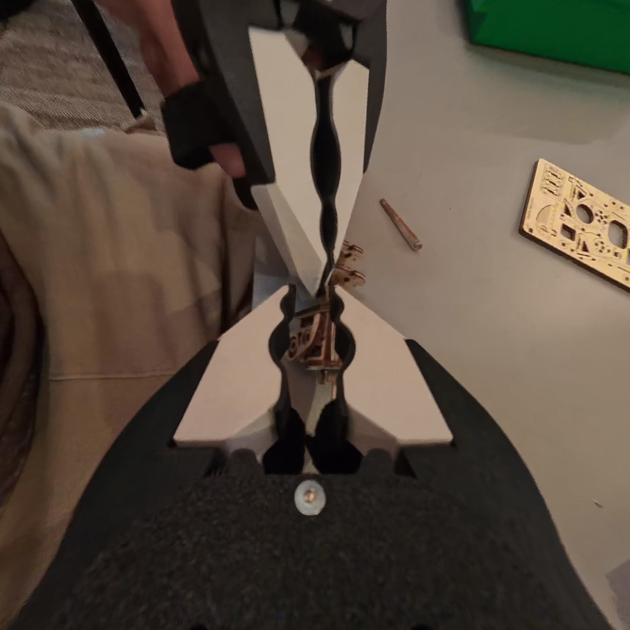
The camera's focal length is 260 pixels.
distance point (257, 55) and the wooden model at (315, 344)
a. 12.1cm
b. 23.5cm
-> a.
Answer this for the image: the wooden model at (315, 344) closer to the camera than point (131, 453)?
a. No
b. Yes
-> a.
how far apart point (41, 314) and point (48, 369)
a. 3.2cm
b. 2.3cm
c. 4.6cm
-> c.
